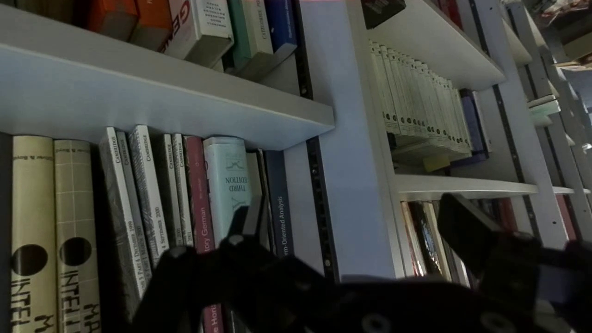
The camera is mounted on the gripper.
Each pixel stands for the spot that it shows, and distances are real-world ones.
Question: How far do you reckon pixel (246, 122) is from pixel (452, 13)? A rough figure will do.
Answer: Approx. 1.21 m

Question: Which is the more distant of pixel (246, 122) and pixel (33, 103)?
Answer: Pixel (246, 122)

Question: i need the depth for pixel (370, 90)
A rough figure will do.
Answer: Approx. 0.33 m

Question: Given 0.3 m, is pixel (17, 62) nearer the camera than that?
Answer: Yes

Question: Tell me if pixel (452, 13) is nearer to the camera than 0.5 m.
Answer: No

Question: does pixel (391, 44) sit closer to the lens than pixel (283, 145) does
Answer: No

